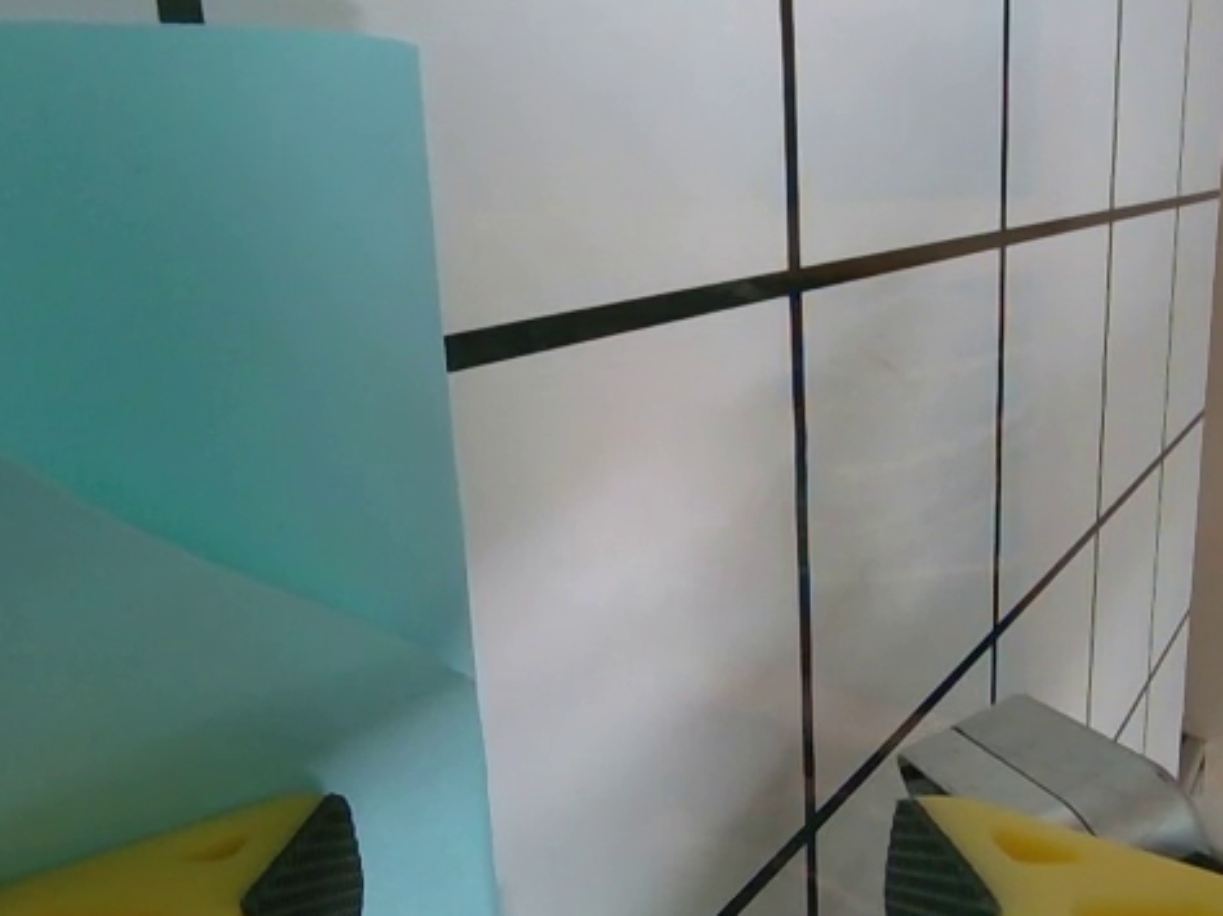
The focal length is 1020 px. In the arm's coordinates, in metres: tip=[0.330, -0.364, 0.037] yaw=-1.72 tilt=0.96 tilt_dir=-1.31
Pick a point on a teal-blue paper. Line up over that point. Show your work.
Teal-blue paper: at (127, 587)
Where the gripper would land: (425, 769)
Offset right in the picture ~ -0.033 m
Offset up in the picture ~ 0.027 m
Picture right, in the arm's axes = (cos(yaw), sin(yaw)) = (cos(-1.72), sin(-1.72)) = (-0.149, -0.989)
Picture up, in the arm's axes = (-sin(yaw), cos(yaw)) = (0.989, -0.149)
Move = offset right * picture right + offset up * picture up = -0.033 * (-0.149, -0.989) + 0.027 * (0.989, -0.149) = (0.032, 0.029) m
New position = tip + move = (0.330, -0.364) + (0.032, 0.029) = (0.362, -0.335) m
Length of the move = sqrt(0.032**2 + 0.029**2) = 0.043 m
Lined up already (within 0.02 m)? 0.043 >= 0.02, so no
